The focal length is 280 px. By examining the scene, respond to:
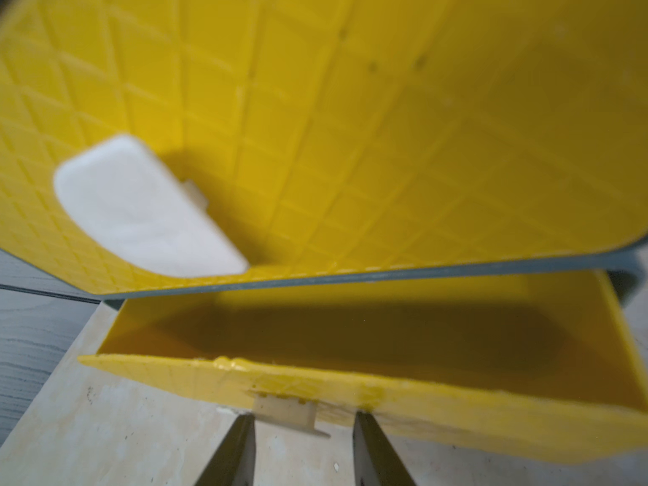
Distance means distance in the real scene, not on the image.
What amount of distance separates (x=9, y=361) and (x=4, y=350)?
17 mm

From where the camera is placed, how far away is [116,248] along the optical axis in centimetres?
6.6

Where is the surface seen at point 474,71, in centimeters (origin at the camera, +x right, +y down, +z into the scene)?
(2.0, -2.1, 4.0)

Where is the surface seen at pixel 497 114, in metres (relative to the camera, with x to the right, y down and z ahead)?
(0.024, -0.017, 0.042)

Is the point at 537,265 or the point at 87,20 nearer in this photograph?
the point at 87,20

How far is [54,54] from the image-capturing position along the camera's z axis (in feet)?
0.14

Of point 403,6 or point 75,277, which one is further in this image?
point 75,277

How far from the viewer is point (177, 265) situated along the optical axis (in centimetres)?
6.8

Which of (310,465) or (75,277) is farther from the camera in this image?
(310,465)

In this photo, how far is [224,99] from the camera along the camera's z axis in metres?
0.04

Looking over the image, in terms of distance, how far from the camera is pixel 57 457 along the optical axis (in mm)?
273

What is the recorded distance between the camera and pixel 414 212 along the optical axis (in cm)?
5.5

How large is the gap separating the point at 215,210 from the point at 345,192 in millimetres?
29

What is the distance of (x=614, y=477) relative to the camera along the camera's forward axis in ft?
0.46

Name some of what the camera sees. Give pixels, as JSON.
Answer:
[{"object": "small white handle", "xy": [286, 412]}]

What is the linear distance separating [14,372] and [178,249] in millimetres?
533

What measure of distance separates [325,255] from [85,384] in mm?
414

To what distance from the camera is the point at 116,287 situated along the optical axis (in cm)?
10.8
